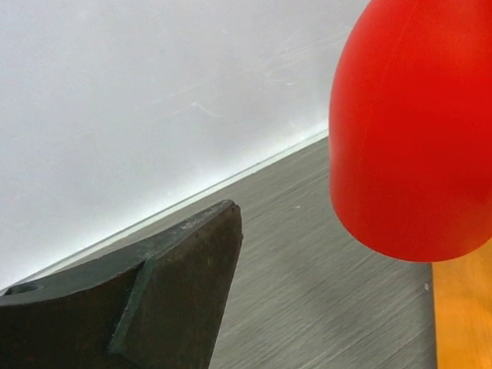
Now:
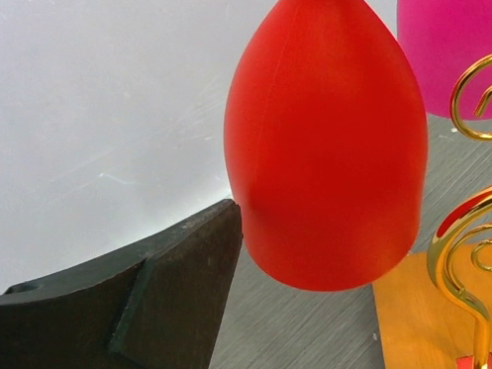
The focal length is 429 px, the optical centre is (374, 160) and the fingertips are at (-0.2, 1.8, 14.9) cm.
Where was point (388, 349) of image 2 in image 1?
[439, 302]
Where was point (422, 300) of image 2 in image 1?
[477, 261]
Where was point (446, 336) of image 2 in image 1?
out of view
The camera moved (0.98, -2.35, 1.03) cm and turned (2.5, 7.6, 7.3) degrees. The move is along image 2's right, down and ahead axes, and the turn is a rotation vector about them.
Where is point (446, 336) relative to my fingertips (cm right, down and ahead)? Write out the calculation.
Same point in image 1: out of view, so can't triangulate
Depth ≈ 30.2 cm
Right of the camera = (x - centre x) * depth / focal length = (446 - 374) * 30.2 / 429 = 5.1 cm
Down from the camera = (y - centre y) * depth / focal length = (336 - 160) * 30.2 / 429 = 12.4 cm
From the fingertips = (right, down, depth) - fingertips = (5.1, 12.4, 30.2) - (-0.2, 1.8, 14.9) = (5.3, 10.6, 15.3) cm
Between the fingers? no
